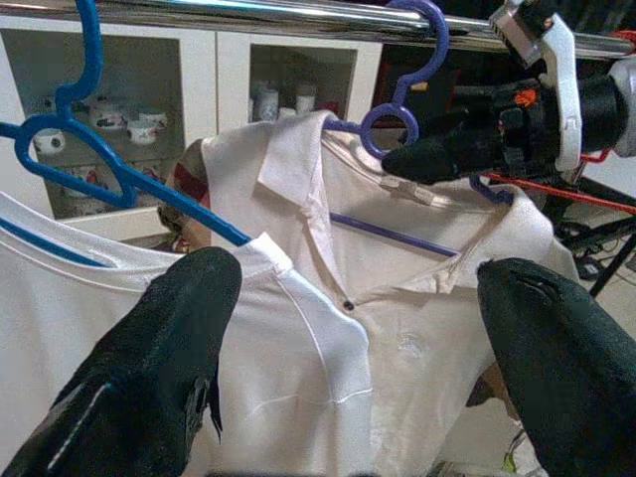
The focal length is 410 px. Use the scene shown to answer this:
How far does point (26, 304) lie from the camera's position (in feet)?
0.92

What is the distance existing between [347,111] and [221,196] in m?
0.60

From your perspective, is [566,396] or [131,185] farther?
[131,185]

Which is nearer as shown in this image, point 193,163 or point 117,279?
point 117,279

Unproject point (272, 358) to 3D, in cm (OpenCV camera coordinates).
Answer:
(-3.1, 7.5, 25.8)

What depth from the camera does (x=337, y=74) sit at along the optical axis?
88.2 centimetres

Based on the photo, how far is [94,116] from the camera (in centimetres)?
79.4

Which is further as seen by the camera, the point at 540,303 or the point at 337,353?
the point at 337,353

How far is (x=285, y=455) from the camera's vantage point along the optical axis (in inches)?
11.91

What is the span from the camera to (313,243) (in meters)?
0.36

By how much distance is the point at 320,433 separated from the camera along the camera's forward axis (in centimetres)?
27.3

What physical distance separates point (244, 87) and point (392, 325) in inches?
22.61

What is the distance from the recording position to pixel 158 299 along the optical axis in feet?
0.24

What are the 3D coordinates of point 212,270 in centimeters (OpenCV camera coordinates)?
(-2.4, 0.7, 8.9)

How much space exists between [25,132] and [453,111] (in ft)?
0.88

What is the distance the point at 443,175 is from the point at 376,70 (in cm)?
68.9

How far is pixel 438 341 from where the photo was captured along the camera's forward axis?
0.39 m
